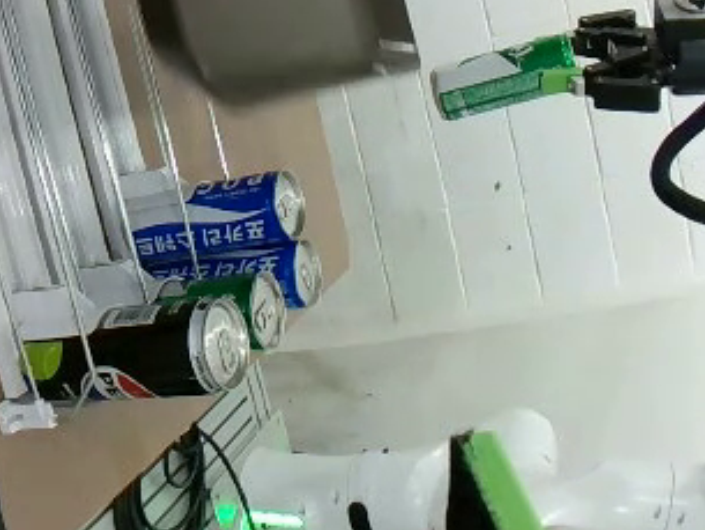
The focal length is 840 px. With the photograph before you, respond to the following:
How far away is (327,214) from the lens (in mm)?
1083

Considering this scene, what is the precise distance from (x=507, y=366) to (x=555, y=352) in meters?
0.130

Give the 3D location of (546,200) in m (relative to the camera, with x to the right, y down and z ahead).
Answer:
(0.473, -0.152, 2.000)

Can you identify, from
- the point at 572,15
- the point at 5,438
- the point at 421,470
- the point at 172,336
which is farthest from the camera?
the point at 572,15

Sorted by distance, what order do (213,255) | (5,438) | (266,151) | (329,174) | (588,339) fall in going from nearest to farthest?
(5,438), (213,255), (266,151), (329,174), (588,339)

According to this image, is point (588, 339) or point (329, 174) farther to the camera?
point (588, 339)

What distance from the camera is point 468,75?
72.8 cm

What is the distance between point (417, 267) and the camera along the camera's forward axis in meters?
2.135

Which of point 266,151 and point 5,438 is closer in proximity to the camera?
point 5,438

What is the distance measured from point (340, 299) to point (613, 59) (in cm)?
156.2

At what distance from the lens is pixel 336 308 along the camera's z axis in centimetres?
222.9

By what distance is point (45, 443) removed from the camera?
520mm

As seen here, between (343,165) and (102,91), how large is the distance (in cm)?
152.6

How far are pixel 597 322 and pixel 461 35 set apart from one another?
0.778 m

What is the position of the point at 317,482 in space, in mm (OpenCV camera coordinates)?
(-39, 270, 1021)

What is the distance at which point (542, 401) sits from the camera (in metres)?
2.119

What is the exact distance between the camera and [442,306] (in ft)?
7.010

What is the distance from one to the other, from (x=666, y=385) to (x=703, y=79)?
4.961 ft

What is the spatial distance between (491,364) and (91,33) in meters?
1.681

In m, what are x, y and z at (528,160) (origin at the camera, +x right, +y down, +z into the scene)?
(0.427, -0.246, 1.991)

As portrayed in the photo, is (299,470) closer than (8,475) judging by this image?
No

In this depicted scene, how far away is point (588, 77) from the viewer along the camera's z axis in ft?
2.240

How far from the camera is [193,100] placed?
0.774 meters
